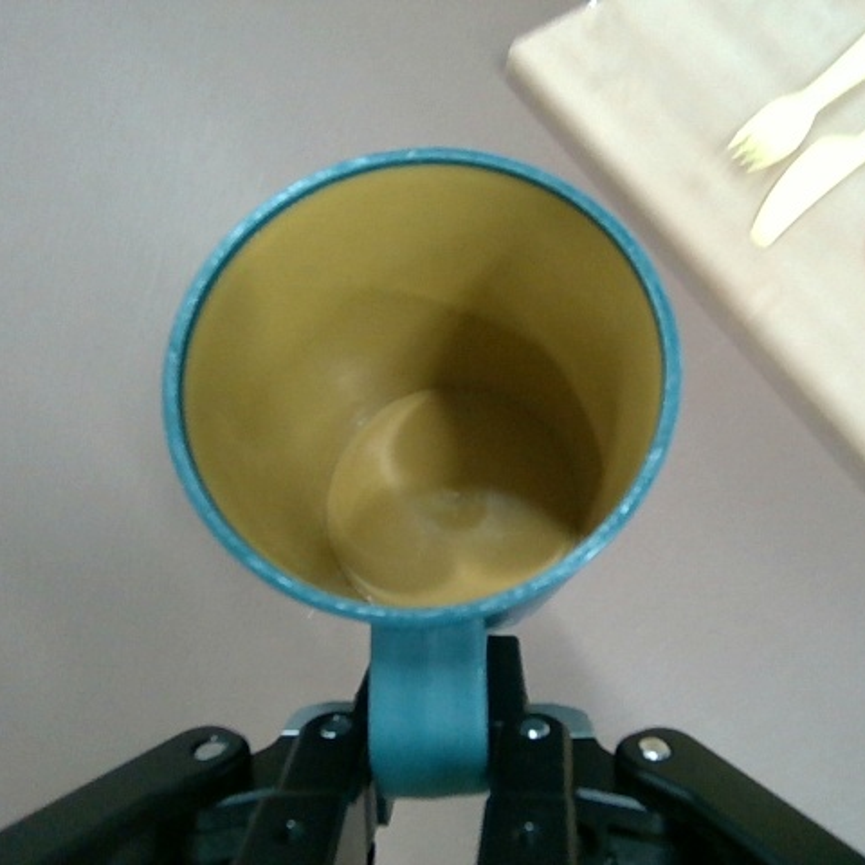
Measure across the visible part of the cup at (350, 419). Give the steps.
True size ~ 7.3 cm
Endpoints: (176, 324), (594, 554)
Size in the image = sqrt((594 - 176)**2 + (554 - 324)**2) = 477 px
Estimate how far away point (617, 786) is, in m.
0.109
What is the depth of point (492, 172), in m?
0.120
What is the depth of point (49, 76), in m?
0.348
